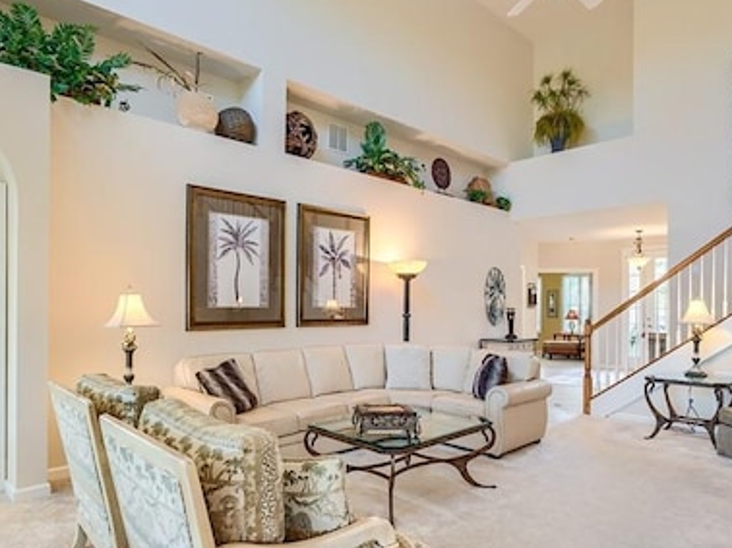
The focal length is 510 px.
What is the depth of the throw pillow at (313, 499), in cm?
165.7
